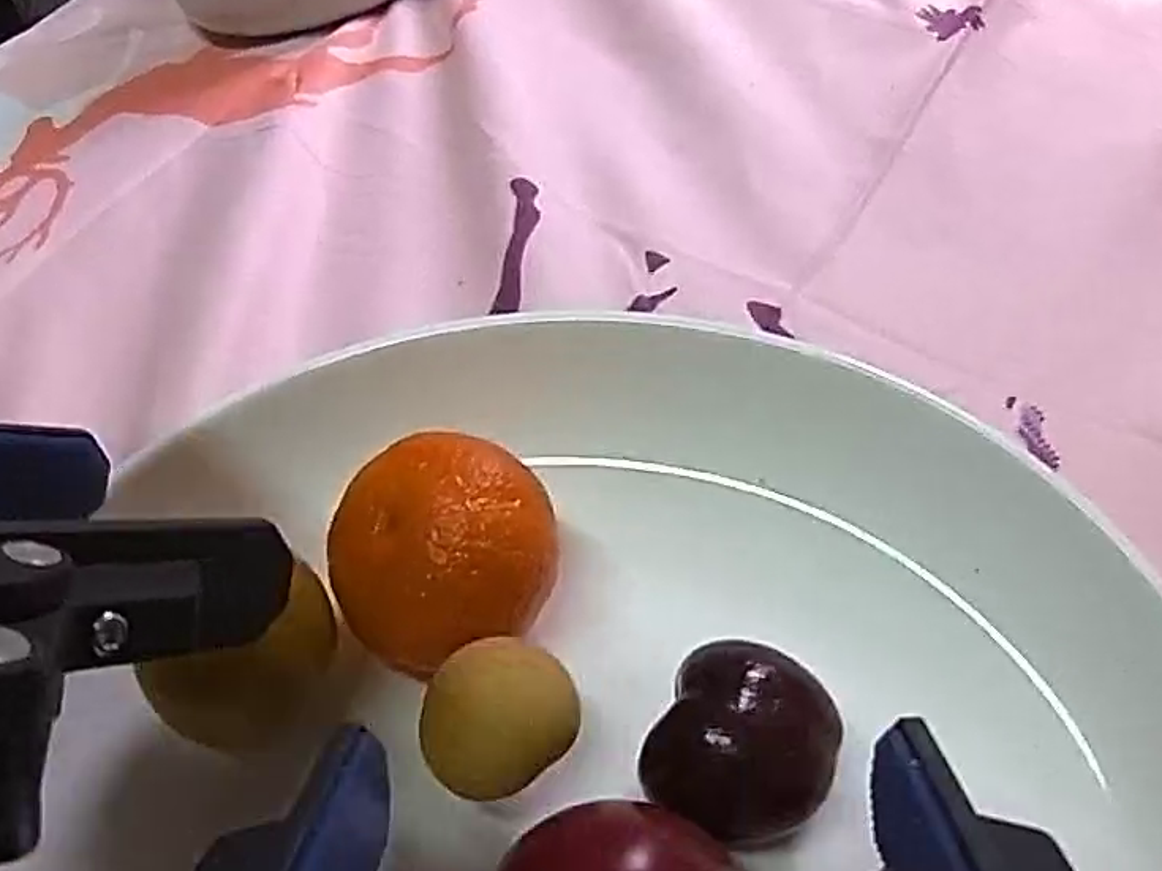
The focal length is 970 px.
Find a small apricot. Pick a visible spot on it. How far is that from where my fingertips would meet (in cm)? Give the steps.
Where the fingertips would meet: pixel (644, 761), depth ≈ 12.9 cm
Small apricot: pixel (498, 721), depth ≈ 15.4 cm
Ahead = object depth - fingertip depth = 15.4 - 12.9 = 2.5 cm
Right of the fingertips ≈ -2.3 cm
Down from the fingertips ≈ 0.0 cm
Distance = sqrt(ahead^2 + right^2 + down^2) = sqrt(2.5^2 + (-2.3)^2 + 0.0^2) = 3.4 cm
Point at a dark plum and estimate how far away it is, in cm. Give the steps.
Location: (742, 739)
Opposite edges: (670, 707), (830, 785)
Size in the image = sqrt((830 - 670)^2 + (785 - 707)^2) = 178 px
Actual size ≈ 3.0 cm
Depth = focal length * actual size / size in the image = 970 * 3.0 / 178 = 16.3 cm
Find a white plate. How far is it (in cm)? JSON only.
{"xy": [1153, 610], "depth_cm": 16.2}
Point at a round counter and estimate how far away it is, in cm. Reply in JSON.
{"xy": [807, 127], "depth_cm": 31.7}
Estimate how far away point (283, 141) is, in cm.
31.6
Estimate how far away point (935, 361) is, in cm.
25.0
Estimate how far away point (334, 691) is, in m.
0.187
